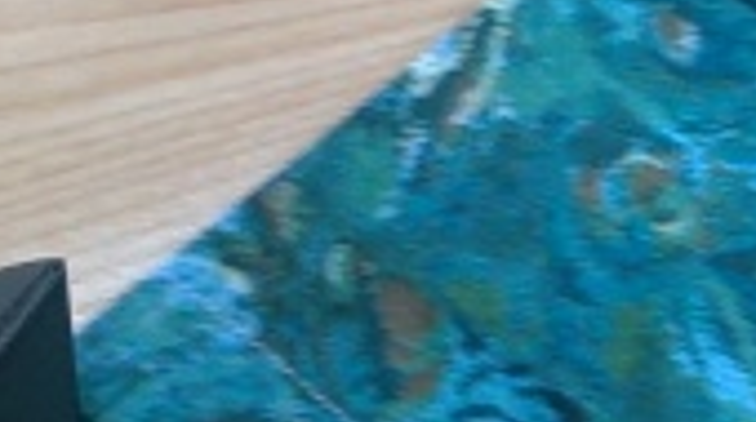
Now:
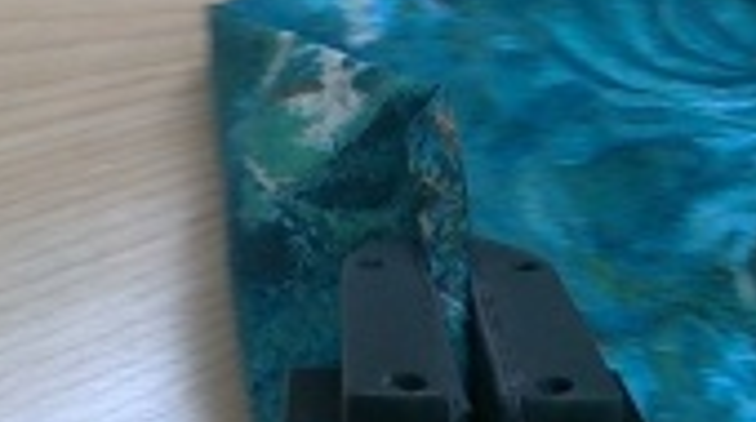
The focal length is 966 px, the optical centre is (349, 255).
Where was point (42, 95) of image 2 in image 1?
out of view
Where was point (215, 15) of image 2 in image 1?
out of view
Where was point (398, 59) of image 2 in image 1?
out of view
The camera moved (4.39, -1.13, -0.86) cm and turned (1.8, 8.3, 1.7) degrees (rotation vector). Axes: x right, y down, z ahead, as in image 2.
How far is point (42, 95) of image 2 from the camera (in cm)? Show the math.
Match in image 1: out of view, so can't triangulate
Estimated depth ≈ 15.7 cm
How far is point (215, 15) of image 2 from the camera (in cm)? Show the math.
Match in image 1: out of view, so can't triangulate
Estimated depth ≈ 16.8 cm
